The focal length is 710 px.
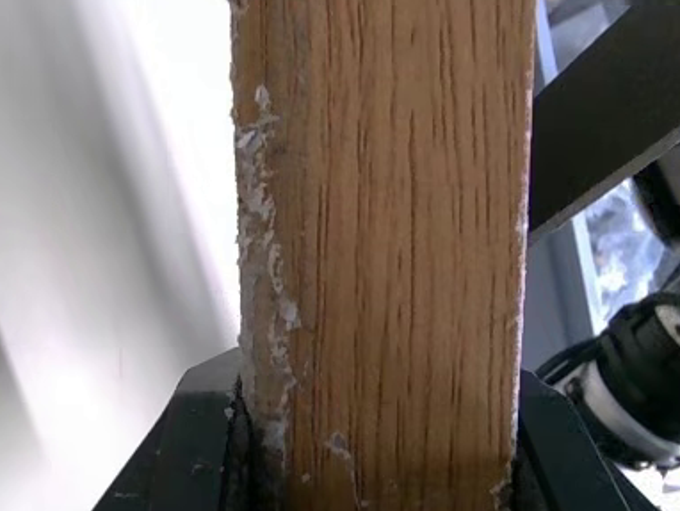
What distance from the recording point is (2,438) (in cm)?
14.9

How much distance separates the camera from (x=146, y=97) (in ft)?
0.94

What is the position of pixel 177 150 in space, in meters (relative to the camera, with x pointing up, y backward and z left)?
(0.046, -0.311, 0.072)

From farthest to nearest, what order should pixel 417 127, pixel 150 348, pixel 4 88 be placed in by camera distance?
pixel 150 348, pixel 4 88, pixel 417 127

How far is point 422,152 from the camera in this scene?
66 millimetres

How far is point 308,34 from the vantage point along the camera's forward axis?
0.213 ft

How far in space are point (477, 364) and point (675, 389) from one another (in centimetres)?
27.5

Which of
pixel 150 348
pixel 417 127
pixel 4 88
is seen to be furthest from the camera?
pixel 150 348

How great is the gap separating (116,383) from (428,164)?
0.17 meters

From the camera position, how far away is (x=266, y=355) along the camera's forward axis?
0.221 ft

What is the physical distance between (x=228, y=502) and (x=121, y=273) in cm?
18.0

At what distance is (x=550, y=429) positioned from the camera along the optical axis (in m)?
0.07

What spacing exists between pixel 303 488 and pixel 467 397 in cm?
1.8

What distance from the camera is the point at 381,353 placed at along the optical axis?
6.6 centimetres

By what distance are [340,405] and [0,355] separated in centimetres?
11.9

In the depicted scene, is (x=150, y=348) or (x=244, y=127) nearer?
(x=244, y=127)

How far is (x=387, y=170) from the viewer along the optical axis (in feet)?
0.21

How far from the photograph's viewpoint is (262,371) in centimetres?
6.8

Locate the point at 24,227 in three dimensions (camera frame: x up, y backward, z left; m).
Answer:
(0.007, -0.176, 0.081)

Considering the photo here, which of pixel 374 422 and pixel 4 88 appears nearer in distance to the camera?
pixel 374 422

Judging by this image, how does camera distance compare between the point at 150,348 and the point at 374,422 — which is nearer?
the point at 374,422

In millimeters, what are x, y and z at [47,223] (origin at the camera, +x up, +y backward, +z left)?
(9, -189, 80)

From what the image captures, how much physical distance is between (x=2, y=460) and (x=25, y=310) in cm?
3.8
